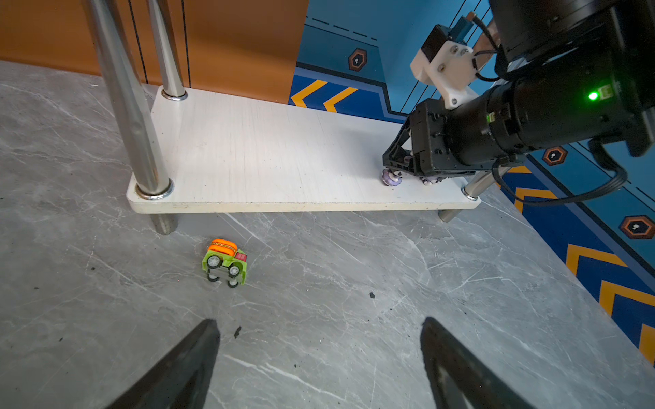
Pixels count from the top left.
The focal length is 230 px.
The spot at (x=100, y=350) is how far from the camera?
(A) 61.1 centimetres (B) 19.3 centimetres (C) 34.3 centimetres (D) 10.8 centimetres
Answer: B
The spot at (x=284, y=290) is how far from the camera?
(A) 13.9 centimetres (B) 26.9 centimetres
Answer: B
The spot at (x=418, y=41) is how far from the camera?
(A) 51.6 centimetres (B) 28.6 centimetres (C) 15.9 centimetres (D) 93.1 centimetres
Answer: A
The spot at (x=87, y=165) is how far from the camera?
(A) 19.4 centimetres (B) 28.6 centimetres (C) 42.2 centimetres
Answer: B
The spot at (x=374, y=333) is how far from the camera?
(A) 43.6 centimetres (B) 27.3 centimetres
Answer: B
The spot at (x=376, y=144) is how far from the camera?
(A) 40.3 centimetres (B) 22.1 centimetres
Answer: A
